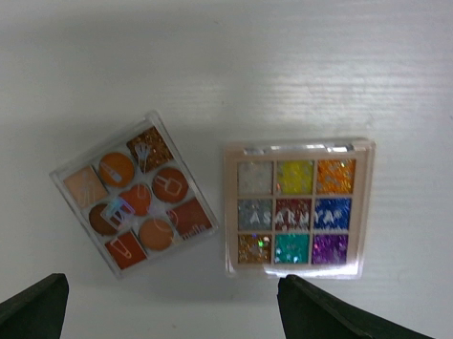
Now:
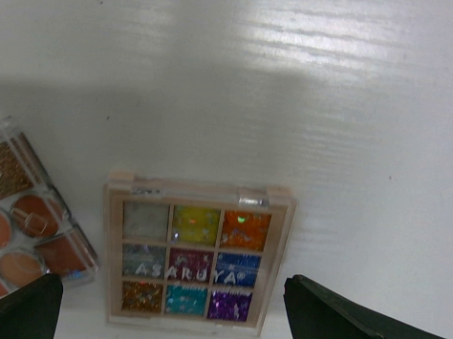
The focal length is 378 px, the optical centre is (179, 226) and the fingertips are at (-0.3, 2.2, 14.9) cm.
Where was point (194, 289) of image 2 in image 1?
[298, 235]
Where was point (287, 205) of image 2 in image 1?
[368, 149]
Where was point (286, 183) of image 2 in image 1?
[367, 133]
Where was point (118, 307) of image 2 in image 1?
[235, 260]
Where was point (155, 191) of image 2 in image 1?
[261, 150]
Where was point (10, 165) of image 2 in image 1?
[156, 143]
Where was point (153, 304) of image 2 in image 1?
[264, 255]
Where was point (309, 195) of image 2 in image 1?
[385, 141]
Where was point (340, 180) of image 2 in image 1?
[410, 125]
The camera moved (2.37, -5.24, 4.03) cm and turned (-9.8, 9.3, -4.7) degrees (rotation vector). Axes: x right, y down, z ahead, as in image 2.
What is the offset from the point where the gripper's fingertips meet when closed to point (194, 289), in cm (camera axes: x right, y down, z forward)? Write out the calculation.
In image 1: (298, 235)
Lens distortion: small
Corrected for the turn = (298, 235) rotated by (9.8, -9.3, 4.7) degrees = (235, 178)
Disparity in y = 178 - 289 = -111 px
Pixels from centre = 178 - 226 = -48 px
Depth = (focal length · move down - pixels from centre · move ahead) / disparity = (378 · (-5.24) - (-48) · 4.03) / (-111) = (-1980.72 - (-193.44)) / (-111) = -1787.28 / (-111) = 16.1 cm
Right of the camera = (x - centre x) · depth / focal length = (194 - 179) · 16.1 / 378 = 0.6 cm
Down from the camera = (y - centre y) · depth / focal length = (289 - 226) · 16.1 / 378 = 2.7 cm
Offset = (right, down, depth) - fingertips = (0.6, 2.7, 16.1) - (-0.3, 2.2, 14.9) = (0.9, 0.5, 1.2) cm
Would the fingertips close on that exact spot? maybe
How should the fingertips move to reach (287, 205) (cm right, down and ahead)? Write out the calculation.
In image 1: (368, 149)
Lens distortion: small
Corrected for the turn = (368, 149) rotated by (9.8, -9.3, 4.7) degrees = (311, 100)
Disparity in y = 100 - 205 = -105 px
Pixels from centre = 100 - 226 = -126 px
Depth = (focal length · move down - pixels from centre · move ahead) / disparity = (378 · (-5.24) - (-126) · 4.03) / (-105) = (-1980.72 - (-507.78)) / (-105) = -1472.94 / (-105) = 14.0 cm
Right of the camera = (x - centre x) · depth / focal length = (287 - 179) · 14.0 / 378 = 4.0 cm
Down from the camera = (y - centre y) · depth / focal length = (205 - 226) · 14.0 / 378 = -0.8 cm
Offset = (right, down, depth) - fingertips = (4.0, -0.8, 14.0) - (-0.3, 2.2, 14.9) = (4.3, -3.0, -0.9) cm
Would the fingertips close on that exact spot? no
